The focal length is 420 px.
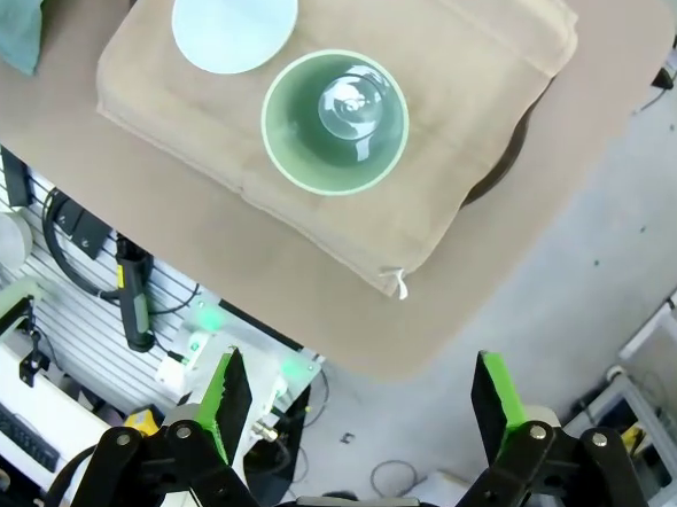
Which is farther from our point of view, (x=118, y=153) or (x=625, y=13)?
(x=118, y=153)

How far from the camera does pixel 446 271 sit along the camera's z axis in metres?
0.448

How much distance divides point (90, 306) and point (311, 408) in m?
1.311

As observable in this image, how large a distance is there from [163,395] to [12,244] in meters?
0.426

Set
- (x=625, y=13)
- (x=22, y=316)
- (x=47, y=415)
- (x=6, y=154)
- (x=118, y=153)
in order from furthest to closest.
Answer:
(x=47, y=415), (x=22, y=316), (x=6, y=154), (x=118, y=153), (x=625, y=13)

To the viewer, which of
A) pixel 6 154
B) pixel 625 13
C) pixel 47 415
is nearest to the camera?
pixel 625 13

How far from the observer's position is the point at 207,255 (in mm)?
467

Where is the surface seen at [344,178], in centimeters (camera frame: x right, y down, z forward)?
(0.4, -5.2, 28.6)

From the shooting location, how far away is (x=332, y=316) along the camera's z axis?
48.5 cm

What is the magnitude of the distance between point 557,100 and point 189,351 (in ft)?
2.145

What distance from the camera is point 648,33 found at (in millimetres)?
313

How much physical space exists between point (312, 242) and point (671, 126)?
153.0cm

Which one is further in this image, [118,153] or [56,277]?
[56,277]

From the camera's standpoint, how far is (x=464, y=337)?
1.588m

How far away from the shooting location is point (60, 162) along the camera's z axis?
434 millimetres

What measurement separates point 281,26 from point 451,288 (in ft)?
1.059

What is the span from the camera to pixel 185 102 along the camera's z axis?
38.5 centimetres

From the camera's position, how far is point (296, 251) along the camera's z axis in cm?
45.5

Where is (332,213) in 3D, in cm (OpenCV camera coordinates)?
(-0.7, -4.0, 41.9)

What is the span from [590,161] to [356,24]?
0.914 ft

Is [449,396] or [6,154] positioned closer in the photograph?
[6,154]

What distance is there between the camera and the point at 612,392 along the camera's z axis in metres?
1.543

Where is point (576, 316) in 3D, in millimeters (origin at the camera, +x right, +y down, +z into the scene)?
(978, 258, 1510)
